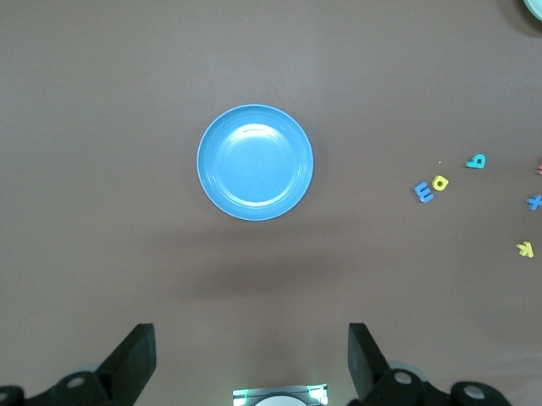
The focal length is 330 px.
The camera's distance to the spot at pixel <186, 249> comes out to 60.4cm.
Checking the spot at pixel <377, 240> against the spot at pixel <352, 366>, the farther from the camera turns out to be the spot at pixel <377, 240>.
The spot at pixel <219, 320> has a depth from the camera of 63.2cm.
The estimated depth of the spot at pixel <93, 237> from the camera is 59.1cm.
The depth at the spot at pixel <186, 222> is 59.4cm.
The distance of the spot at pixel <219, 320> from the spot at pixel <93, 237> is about 28.0cm.
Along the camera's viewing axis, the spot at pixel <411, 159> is 59.5cm out.
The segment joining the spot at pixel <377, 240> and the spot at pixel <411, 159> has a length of 16.2cm.
